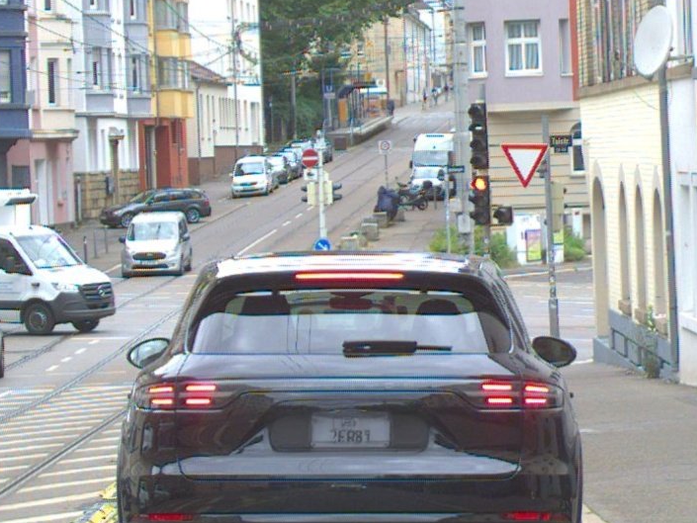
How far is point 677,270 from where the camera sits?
46.3m

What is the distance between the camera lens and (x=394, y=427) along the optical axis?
1332 centimetres

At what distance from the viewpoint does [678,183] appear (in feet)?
151

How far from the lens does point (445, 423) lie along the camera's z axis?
13360 mm

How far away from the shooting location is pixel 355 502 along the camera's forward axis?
13204 mm

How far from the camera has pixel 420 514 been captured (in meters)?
13.3

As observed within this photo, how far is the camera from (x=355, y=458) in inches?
524
